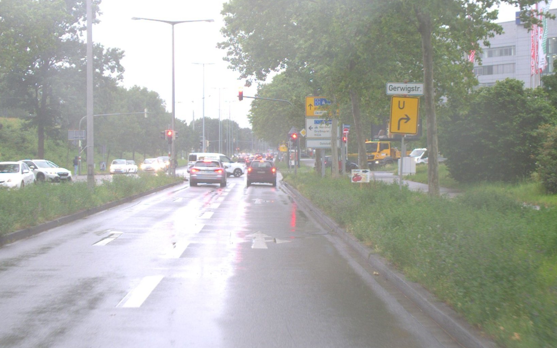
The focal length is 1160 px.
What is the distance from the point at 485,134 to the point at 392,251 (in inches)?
1579

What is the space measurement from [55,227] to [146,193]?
60.1 feet

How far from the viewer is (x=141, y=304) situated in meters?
12.4

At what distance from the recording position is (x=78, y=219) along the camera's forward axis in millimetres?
26797

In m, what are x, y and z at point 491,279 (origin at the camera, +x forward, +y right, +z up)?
(10.45, 1.92, -0.95)

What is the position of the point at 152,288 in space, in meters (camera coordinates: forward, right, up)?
(13.61, -1.49, -1.34)

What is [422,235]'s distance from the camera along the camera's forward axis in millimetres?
14872

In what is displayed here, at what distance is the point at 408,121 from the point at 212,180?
3853cm

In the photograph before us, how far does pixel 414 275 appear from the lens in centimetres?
1409

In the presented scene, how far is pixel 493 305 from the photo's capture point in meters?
9.66

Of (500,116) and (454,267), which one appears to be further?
(500,116)

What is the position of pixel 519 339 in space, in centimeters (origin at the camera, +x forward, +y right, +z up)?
(876, 182, -124)

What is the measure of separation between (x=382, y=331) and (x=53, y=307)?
1172cm

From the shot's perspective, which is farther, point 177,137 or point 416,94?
point 177,137

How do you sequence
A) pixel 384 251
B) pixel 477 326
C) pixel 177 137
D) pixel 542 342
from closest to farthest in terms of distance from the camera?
1. pixel 542 342
2. pixel 477 326
3. pixel 384 251
4. pixel 177 137

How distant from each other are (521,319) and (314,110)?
5608cm

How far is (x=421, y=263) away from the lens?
48.7ft

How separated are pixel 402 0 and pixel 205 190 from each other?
40.5 metres

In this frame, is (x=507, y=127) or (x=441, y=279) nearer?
(x=441, y=279)

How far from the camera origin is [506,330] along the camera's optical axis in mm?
9263

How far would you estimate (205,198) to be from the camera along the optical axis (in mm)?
60546

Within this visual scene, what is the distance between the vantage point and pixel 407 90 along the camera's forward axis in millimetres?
22946

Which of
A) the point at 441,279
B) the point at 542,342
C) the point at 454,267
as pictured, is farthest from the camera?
the point at 441,279
